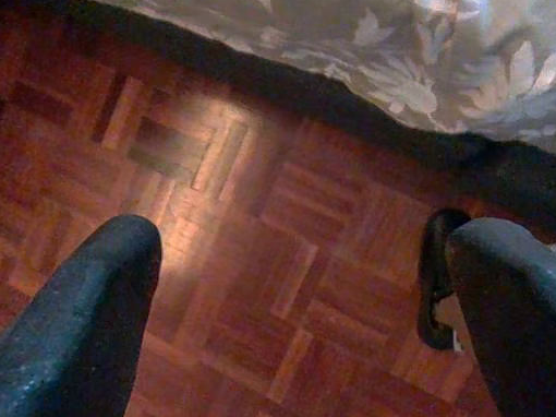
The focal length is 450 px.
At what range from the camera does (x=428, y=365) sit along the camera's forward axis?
658mm

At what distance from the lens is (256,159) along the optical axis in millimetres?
685

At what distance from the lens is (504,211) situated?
0.602 m

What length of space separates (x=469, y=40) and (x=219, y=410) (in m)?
0.665

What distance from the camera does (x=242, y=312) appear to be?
2.306 feet

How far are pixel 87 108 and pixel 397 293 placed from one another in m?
0.573

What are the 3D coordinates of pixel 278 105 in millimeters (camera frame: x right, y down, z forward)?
(2, -155, 670)

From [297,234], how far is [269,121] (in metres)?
0.177

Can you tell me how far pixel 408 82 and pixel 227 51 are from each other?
0.191 metres

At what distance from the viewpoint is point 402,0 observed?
232mm

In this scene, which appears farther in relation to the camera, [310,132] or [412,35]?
[310,132]

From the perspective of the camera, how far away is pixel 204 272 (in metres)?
0.710

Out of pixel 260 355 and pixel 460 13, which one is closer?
pixel 460 13

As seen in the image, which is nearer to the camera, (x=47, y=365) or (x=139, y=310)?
(x=47, y=365)

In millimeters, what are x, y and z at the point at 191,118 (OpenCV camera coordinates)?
(-135, -141, 697)

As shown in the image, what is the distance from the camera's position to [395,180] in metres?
0.652

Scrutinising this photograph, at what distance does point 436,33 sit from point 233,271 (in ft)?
1.724

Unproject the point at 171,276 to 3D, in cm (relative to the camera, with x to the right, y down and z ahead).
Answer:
(-17.2, 11.1, 71.7)

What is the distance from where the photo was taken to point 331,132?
0.664 meters

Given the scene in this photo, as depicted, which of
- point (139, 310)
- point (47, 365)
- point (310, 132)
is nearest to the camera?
point (47, 365)

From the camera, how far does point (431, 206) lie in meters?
0.644

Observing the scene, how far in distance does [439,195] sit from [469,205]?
0.140 feet

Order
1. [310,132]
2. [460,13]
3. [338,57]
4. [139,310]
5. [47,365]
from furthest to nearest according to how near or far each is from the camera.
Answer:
[310,132] > [338,57] > [460,13] > [139,310] > [47,365]
